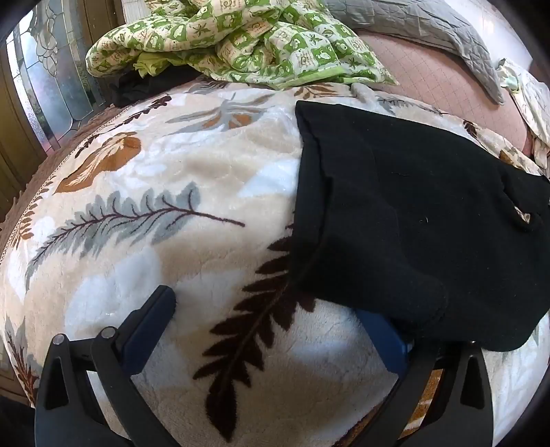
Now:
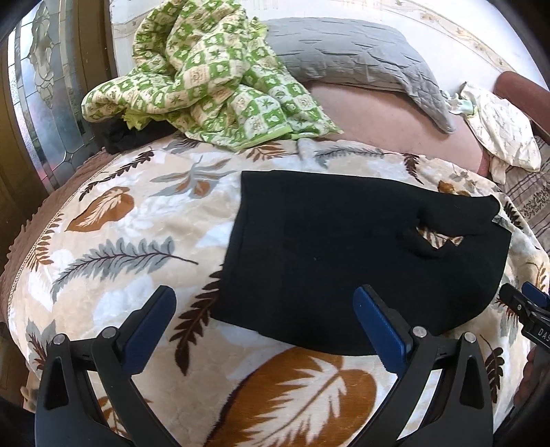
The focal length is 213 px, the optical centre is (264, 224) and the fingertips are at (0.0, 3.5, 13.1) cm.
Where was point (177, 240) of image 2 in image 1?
[204, 187]
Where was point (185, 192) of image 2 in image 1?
[215, 128]
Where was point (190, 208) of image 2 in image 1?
[226, 138]
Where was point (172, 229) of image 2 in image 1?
[196, 170]
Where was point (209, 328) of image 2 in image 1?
[274, 352]
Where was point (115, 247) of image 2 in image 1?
[106, 204]
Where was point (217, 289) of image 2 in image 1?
[285, 271]
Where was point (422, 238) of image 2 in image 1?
[514, 208]
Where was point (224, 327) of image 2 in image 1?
[301, 349]
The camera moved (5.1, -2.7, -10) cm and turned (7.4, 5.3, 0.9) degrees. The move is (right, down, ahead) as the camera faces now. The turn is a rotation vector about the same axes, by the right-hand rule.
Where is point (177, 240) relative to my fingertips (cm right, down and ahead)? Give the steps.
Same point in image 1: (204, 187)
Lens distortion: too large to triangulate
Estimated depth ≈ 25.0 cm
Right of the camera ≈ -11.0 cm
Down from the camera ≈ 2.0 cm
Offset = (right, down, depth) − fingertips = (-11.0, 2.0, 25.0) − (0.0, 3.5, 13.1) = (-11.0, -1.5, 11.9) cm
Between the fingers? no
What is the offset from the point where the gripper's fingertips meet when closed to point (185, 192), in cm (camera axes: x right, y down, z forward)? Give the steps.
Same point in image 1: (215, 128)
Lens distortion: too large to triangulate
Estimated depth ≈ 32.6 cm
Right of the camera ≈ -12.9 cm
Down from the camera ≈ -5.3 cm
Offset = (right, down, depth) − fingertips = (-12.9, -5.3, 32.6) − (0.0, 3.5, 13.1) = (-12.9, -8.8, 19.5) cm
Between the fingers? no
